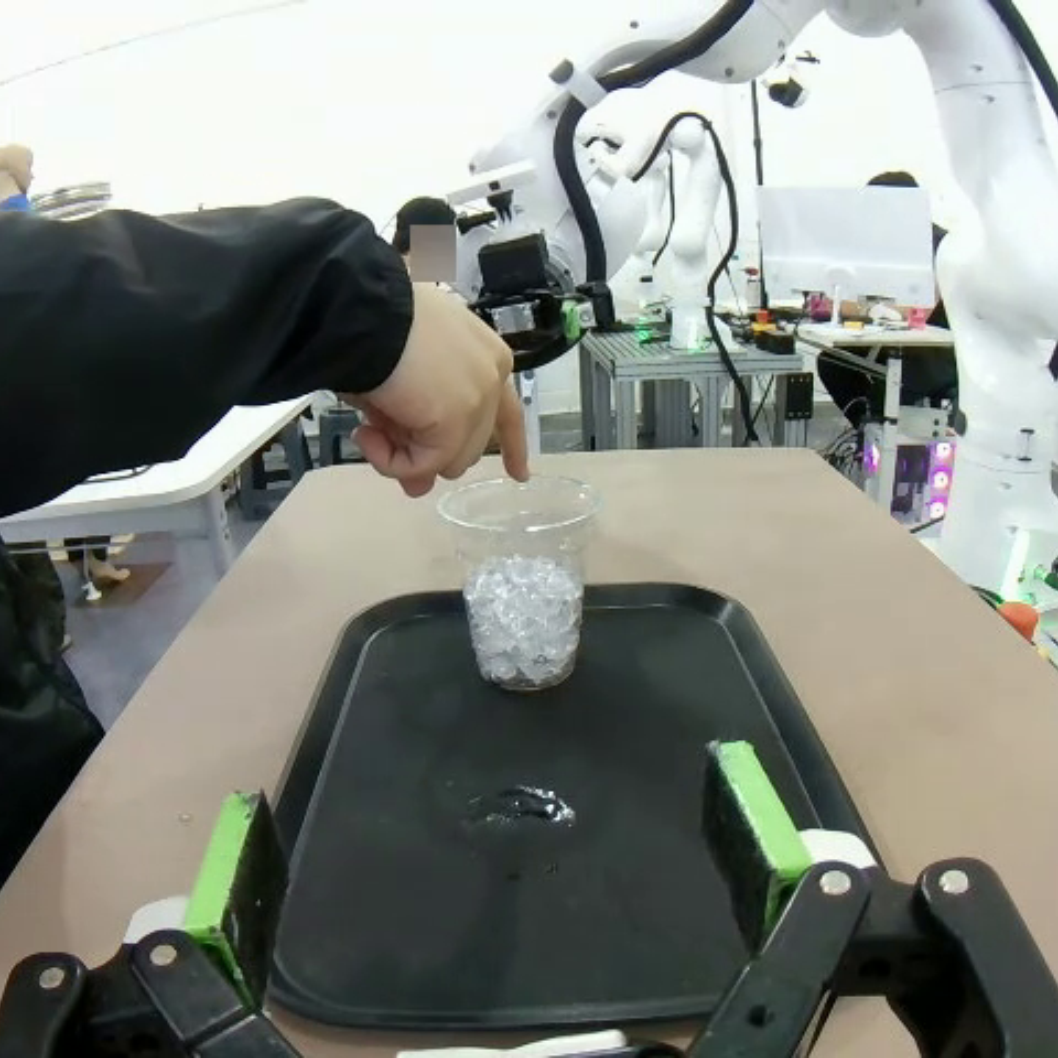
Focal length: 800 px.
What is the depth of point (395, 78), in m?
3.528
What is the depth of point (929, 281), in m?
2.053
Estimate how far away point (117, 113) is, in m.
3.625
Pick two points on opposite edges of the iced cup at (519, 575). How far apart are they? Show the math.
True span ≈ 12.4 cm
Edge pixels: (519, 483), (519, 688)
Span in the image = 688 - 483 = 205 px
